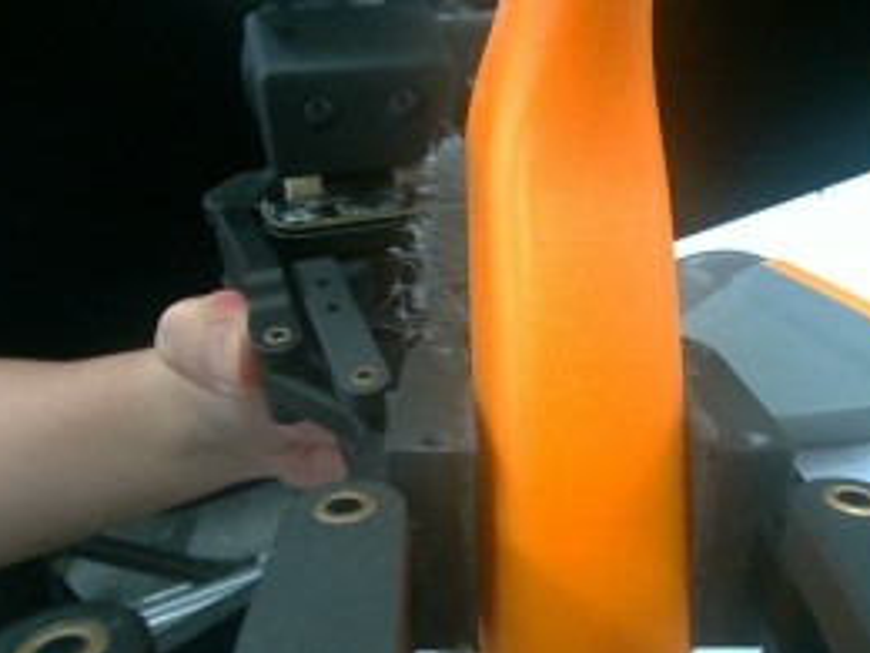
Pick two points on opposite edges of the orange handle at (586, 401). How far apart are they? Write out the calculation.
True span ~ 2.2 cm
Opposite edges: (479, 403), (680, 400)
Span in the image = sqrt((680 - 479)**2 + (403 - 400)**2) = 201 px
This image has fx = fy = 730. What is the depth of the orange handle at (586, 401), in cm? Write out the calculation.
Distance = focal length * true span / span in the image = 730 * 2.2 / 201 = 8.0 cm
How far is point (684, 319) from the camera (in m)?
0.41
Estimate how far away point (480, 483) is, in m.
0.08
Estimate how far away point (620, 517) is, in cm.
7.6
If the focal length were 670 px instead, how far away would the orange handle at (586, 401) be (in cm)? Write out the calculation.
Distance = focal length * true span / span in the image = 670 * 2.2 / 201 = 7.3 cm
